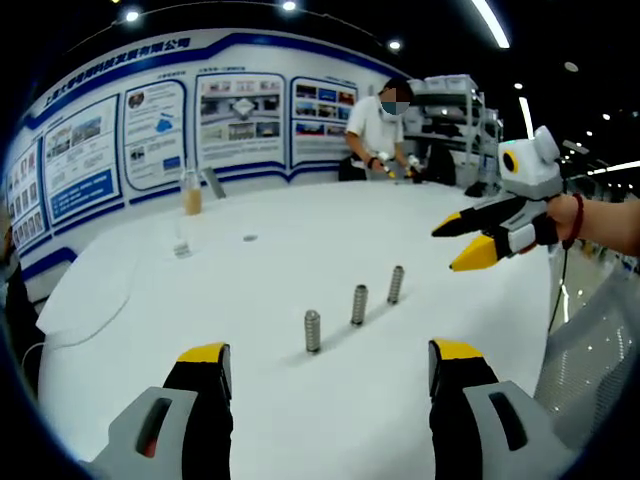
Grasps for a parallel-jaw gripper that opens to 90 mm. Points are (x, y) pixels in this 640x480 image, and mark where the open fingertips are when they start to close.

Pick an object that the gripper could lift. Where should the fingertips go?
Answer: [[346, 298], [372, 317]]

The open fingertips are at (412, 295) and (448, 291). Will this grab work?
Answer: No

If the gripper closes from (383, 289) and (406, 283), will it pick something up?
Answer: Yes

